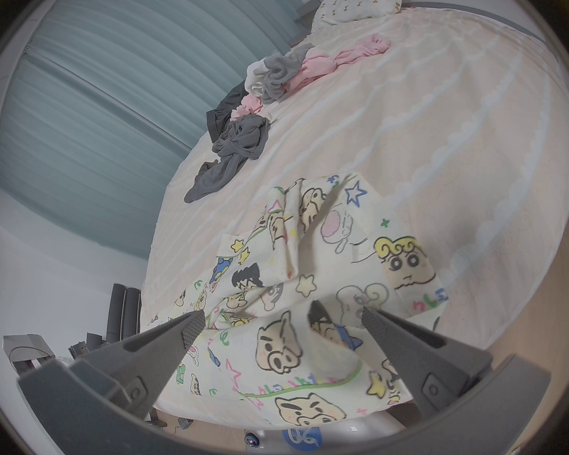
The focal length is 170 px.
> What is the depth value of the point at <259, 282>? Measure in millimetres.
The point at <259, 282> sits about 154 millimetres away.
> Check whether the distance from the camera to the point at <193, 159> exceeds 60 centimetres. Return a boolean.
True
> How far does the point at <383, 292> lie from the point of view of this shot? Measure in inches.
It's roughly 4.4 inches from the lens.
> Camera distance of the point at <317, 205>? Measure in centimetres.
It's roughly 16.0 centimetres from the lens.
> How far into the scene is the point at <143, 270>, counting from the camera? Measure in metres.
Its depth is about 1.737 metres.
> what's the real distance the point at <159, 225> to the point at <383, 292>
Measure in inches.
Looks like 40.6 inches.
